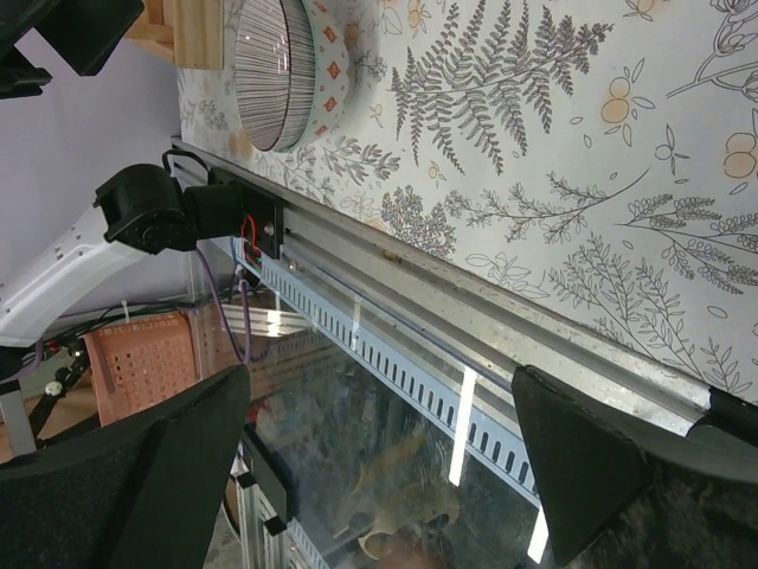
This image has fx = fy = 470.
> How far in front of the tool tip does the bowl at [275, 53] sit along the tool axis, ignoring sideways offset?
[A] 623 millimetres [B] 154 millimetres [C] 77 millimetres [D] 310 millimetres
D
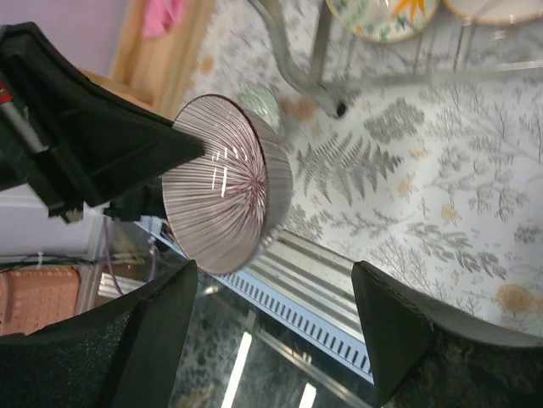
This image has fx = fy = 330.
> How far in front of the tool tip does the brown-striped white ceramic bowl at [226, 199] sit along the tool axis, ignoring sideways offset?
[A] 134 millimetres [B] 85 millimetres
B
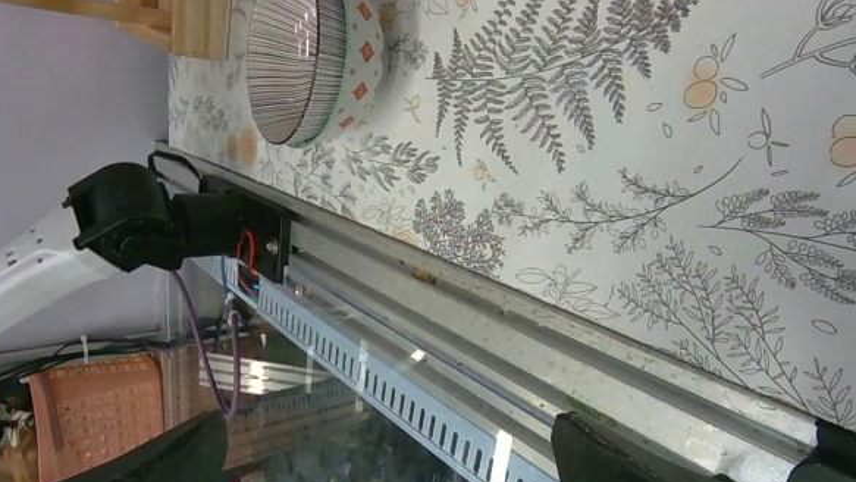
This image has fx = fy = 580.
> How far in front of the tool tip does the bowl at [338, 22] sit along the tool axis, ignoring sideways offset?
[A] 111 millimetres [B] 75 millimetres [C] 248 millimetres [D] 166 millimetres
C
